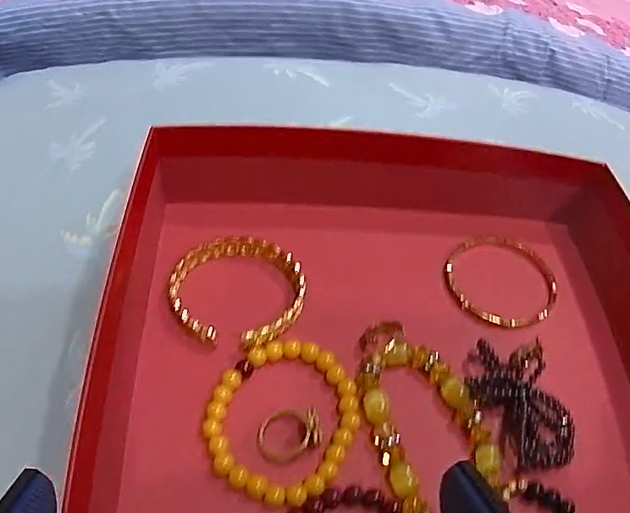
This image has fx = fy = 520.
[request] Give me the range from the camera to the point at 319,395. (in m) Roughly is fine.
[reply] about 0.20m
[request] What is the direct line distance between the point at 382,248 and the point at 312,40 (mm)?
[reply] about 257mm
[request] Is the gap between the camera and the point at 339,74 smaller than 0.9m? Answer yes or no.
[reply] yes
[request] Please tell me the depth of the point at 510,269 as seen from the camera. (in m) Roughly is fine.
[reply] about 0.26m
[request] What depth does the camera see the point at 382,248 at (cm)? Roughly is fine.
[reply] about 26cm
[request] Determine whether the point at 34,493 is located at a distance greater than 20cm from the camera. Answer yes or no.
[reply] no
